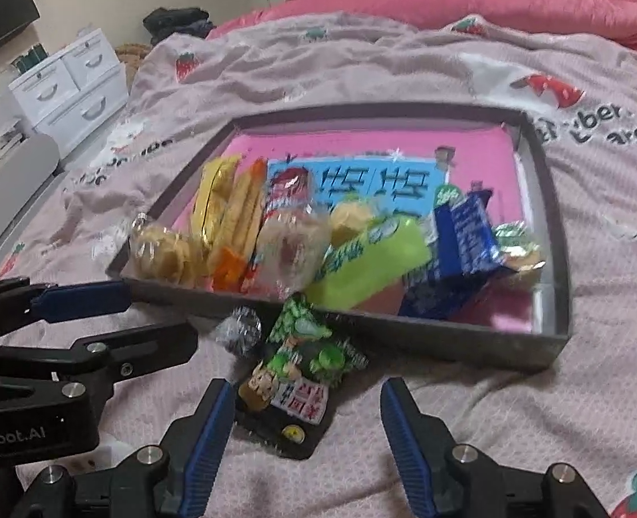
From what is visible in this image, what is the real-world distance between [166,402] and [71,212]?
0.34 meters

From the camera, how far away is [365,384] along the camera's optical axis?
0.17m

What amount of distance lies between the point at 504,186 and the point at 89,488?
0.932 ft

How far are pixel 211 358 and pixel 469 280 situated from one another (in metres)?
0.15

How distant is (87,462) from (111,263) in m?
0.15

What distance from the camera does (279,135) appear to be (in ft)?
1.19

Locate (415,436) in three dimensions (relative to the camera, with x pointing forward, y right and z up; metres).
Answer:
(0.084, 0.027, -0.048)

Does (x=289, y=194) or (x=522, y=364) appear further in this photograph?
(x=289, y=194)

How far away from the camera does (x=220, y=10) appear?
231.1cm

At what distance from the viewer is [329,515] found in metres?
0.12

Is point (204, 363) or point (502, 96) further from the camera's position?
point (502, 96)

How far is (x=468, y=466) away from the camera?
0.07 meters

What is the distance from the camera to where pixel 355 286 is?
0.18 m

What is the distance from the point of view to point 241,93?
1.487ft

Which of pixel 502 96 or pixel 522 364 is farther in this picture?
pixel 502 96

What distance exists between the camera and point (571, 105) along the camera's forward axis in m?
0.27

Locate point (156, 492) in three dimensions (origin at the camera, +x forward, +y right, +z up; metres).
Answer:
(0.060, -0.037, -0.052)
